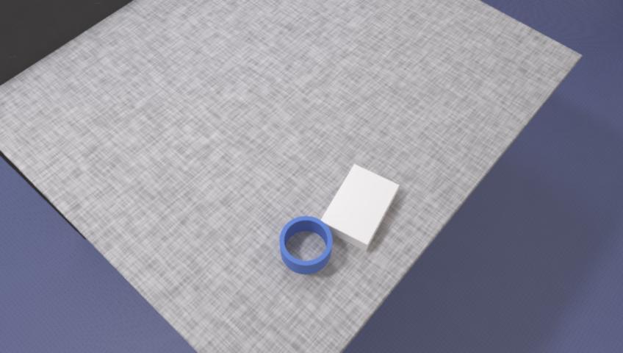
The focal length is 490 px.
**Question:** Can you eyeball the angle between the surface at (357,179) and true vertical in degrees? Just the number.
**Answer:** 90

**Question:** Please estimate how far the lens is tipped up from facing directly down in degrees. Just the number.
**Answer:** 30

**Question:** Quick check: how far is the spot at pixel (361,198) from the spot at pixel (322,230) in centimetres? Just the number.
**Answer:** 9.8

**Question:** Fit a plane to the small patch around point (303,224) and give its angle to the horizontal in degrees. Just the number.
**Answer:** 90

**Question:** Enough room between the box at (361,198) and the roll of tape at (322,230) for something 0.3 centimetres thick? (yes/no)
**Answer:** yes

